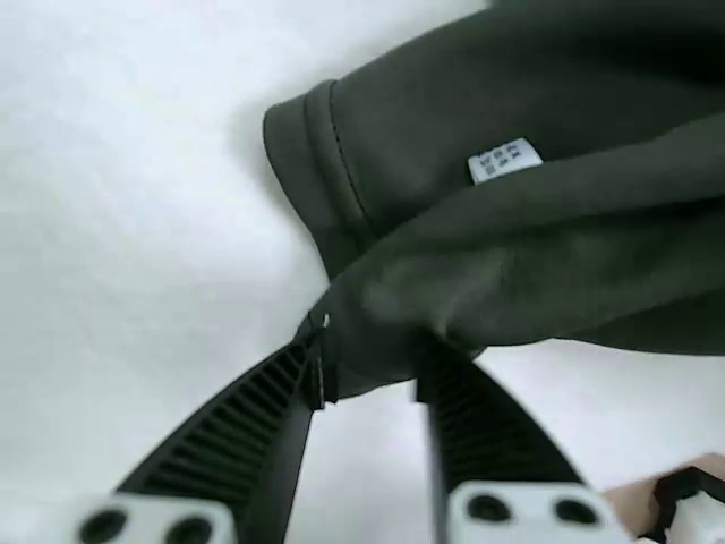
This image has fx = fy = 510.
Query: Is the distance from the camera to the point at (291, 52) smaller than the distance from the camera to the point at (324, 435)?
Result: Yes
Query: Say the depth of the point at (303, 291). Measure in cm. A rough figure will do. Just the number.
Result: 16
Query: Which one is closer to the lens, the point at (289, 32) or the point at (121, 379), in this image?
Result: point at (289, 32)
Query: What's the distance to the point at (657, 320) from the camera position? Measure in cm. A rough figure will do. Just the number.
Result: 15
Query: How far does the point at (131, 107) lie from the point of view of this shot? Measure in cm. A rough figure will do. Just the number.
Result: 14
